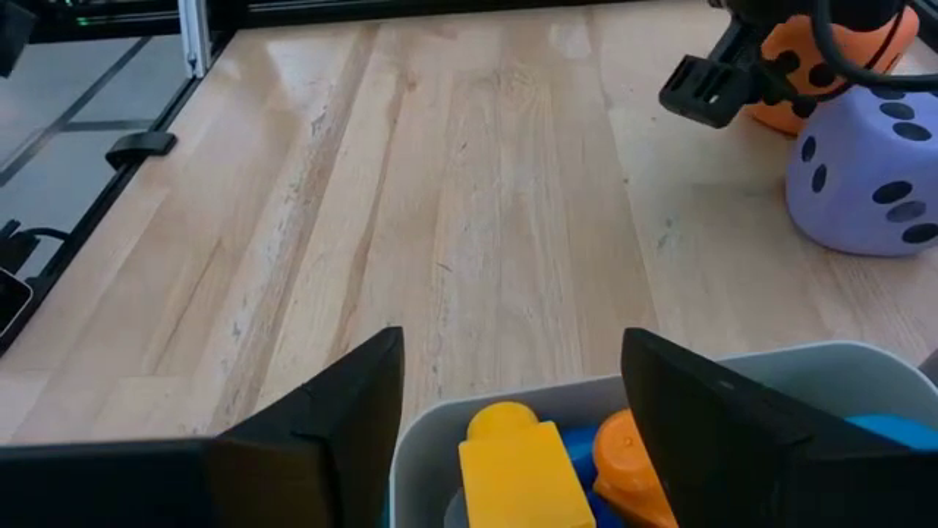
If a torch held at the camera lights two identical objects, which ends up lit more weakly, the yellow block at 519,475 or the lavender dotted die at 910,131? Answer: the lavender dotted die
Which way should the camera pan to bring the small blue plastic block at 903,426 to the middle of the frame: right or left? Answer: right
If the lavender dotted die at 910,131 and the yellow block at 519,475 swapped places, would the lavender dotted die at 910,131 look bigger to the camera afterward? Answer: yes
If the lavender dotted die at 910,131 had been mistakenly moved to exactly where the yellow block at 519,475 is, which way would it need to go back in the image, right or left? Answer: right
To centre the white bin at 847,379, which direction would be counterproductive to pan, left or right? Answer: left
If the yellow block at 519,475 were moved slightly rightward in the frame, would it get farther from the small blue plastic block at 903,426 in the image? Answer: no
